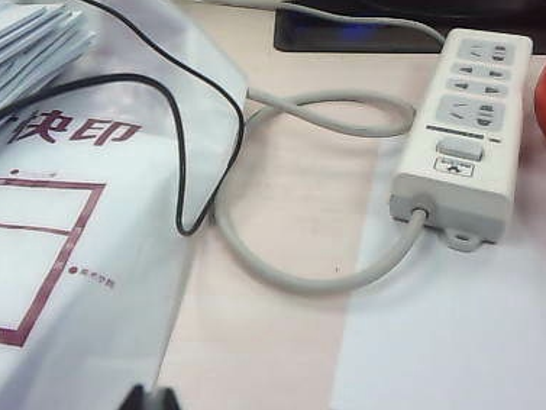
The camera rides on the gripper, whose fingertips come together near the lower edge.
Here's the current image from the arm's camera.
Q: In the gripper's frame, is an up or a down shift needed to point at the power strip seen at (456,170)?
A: Down.
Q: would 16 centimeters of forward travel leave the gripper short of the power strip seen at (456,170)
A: Yes.
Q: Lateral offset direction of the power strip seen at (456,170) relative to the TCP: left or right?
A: right
